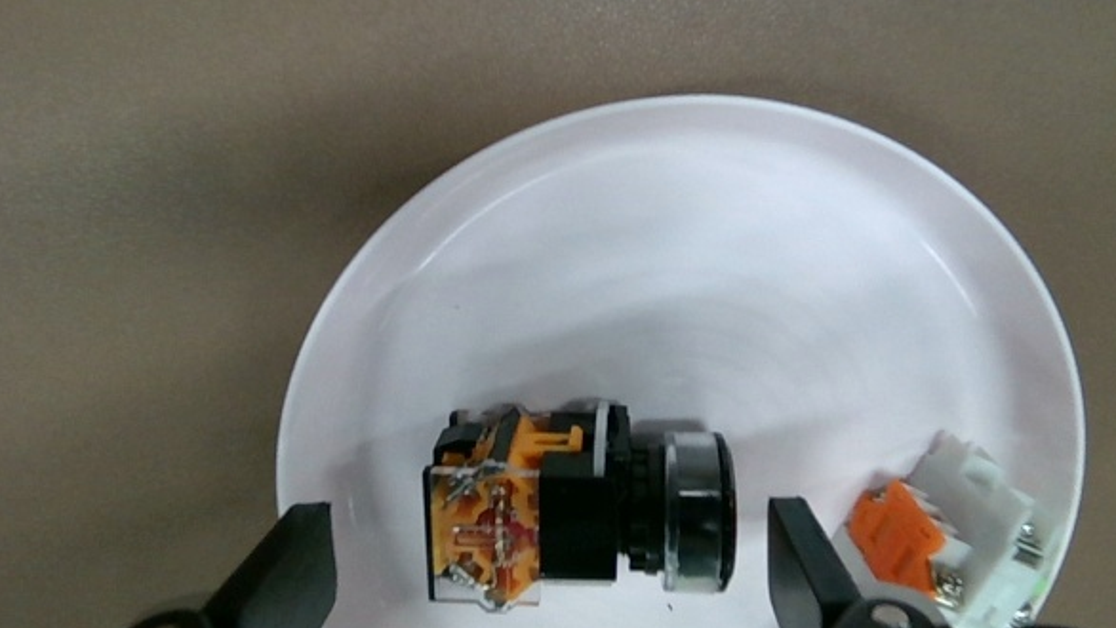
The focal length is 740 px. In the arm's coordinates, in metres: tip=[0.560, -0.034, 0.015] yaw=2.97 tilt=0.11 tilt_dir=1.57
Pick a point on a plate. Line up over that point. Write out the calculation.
Plate: pixel (753, 269)
Going straight down, the gripper lands at: (549, 512)
Gap right in the picture: about 0.048 m
Gap up in the picture: about 0.050 m
Picture right, in the arm's axes = (cos(yaw), sin(yaw)) = (cos(2.97), sin(2.97)) = (-0.985, 0.171)
Picture up, in the arm's axes = (-sin(yaw), cos(yaw)) = (-0.171, -0.985)
Move = gap right * picture right + gap up * picture up = 0.048 * (-0.985, 0.171) + 0.050 * (-0.171, -0.985) = (-0.056, -0.041) m
New position = tip + move = (0.560, -0.034) + (-0.056, -0.041) = (0.504, -0.075) m
Distance to move = sqrt((-0.056)^2 + (-0.041)^2) = 0.069 m
Lined up before the move (within 0.02 m)? 0.069 >= 0.02, so no
